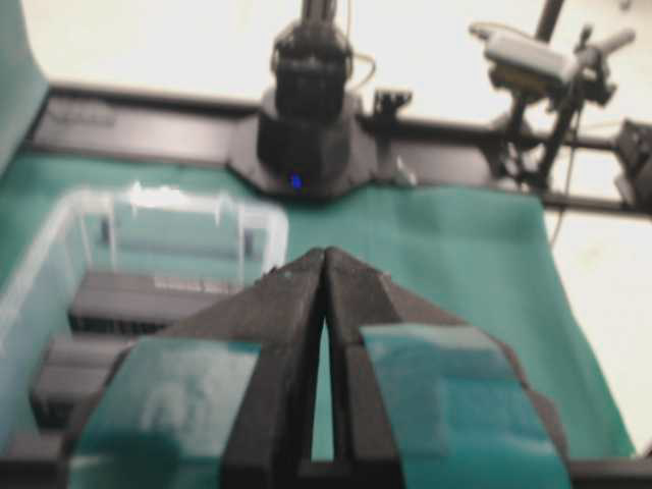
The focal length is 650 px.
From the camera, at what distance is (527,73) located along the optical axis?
587mm

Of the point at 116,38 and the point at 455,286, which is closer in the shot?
the point at 455,286

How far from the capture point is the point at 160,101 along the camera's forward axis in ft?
2.968

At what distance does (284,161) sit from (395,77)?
124.8 cm

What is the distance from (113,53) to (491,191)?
4.903ft

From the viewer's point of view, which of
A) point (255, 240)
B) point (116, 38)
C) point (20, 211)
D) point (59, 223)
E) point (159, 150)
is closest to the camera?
point (59, 223)

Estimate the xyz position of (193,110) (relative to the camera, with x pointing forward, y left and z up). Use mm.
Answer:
(910, 171, 182)

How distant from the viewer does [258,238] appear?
0.576 m

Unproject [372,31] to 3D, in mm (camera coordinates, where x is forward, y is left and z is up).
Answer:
(2194, -193, 707)

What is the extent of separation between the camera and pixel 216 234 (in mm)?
581

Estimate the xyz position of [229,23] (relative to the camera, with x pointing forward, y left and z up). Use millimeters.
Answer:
(2218, 292, 739)

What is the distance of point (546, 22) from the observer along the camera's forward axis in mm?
764

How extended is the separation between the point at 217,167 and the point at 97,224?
289 mm

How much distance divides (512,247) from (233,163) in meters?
0.355

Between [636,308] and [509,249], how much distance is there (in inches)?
6.08

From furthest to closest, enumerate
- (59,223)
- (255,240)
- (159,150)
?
1. (159,150)
2. (255,240)
3. (59,223)

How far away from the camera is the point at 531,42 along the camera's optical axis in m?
0.595

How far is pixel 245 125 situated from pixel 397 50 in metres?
1.370

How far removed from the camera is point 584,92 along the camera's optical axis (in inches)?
31.40

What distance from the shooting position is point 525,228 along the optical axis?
2.615ft

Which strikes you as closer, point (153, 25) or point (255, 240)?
point (255, 240)

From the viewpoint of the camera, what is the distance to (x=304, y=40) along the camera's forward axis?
2.419 feet

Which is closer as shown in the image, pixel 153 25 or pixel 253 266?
pixel 253 266
